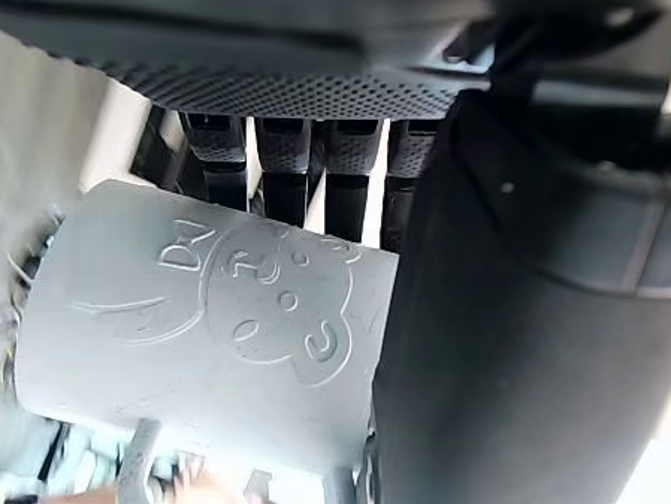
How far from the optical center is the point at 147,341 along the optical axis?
0.10 meters

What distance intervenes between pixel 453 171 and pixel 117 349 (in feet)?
0.28

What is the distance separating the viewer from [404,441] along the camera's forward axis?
0.205 feet

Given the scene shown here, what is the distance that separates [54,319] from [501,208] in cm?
10.1

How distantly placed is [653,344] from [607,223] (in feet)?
0.05

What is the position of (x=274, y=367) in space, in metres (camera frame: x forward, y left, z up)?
(0.099, 0.014, -0.026)

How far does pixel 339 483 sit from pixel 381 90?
0.265 feet

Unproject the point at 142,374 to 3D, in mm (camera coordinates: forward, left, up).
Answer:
(99, 44, -28)

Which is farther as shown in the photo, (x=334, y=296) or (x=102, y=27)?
(x=334, y=296)

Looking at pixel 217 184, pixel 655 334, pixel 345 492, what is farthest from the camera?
pixel 217 184

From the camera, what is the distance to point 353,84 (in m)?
0.07

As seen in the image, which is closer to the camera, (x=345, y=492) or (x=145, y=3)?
(x=145, y=3)

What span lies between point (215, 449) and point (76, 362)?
0.04 metres

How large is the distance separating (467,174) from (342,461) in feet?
0.24

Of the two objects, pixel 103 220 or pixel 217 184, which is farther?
pixel 217 184

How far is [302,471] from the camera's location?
98 mm

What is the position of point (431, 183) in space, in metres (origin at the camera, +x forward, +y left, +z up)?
(0.055, -0.012, 0.009)

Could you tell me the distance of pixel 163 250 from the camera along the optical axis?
10.6 cm

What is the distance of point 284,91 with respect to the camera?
0.258 ft

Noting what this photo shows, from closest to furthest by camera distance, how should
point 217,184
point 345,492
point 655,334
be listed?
1. point 655,334
2. point 345,492
3. point 217,184

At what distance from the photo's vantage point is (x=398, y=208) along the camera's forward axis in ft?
0.46

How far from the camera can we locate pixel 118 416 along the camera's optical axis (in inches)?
4.02

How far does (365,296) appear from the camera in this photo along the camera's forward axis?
10.4cm
